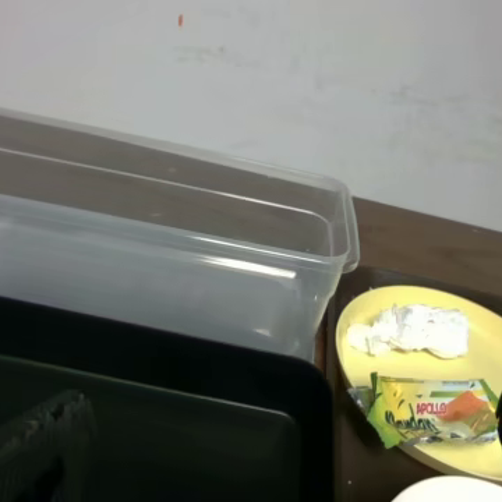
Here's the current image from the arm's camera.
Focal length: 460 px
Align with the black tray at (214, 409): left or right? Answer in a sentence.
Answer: To line up with the black tray at (214, 409), the gripper must shift left.
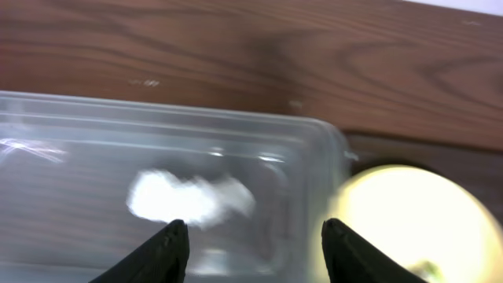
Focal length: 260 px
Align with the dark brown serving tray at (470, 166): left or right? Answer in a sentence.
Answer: To line up with the dark brown serving tray at (470, 166), the gripper must shift right.
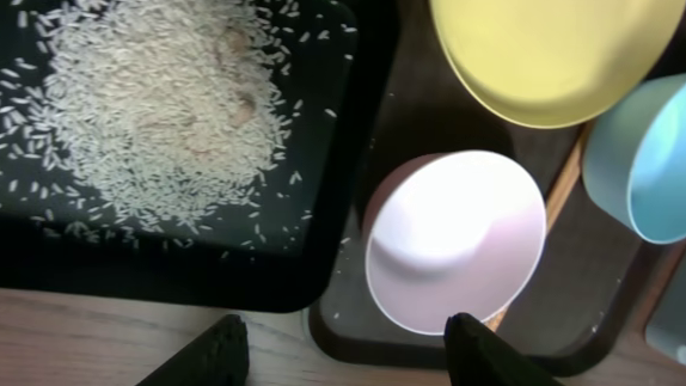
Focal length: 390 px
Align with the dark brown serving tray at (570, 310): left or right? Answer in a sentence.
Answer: To line up with the dark brown serving tray at (570, 310), the gripper must shift right.
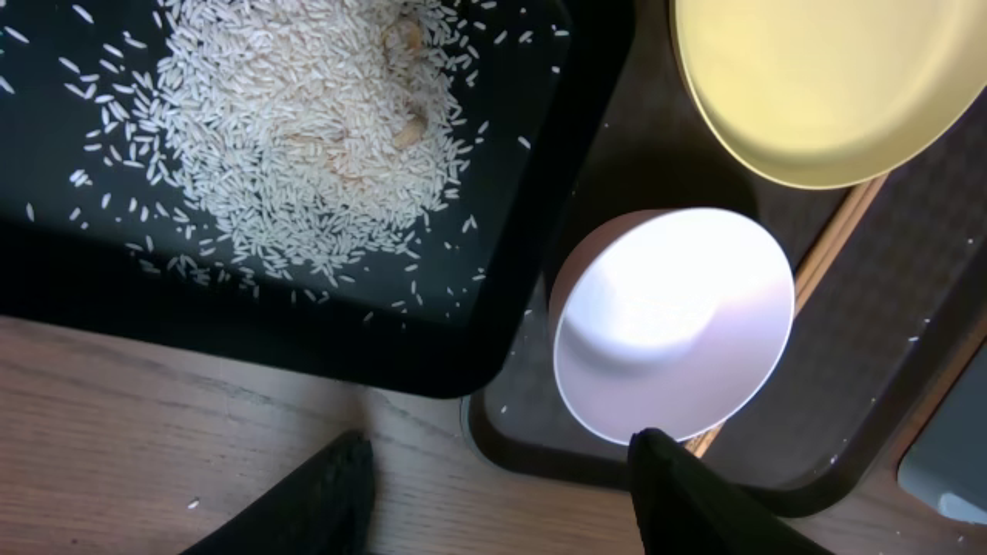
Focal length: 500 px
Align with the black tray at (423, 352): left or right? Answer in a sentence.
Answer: To line up with the black tray at (423, 352), the gripper must shift left.
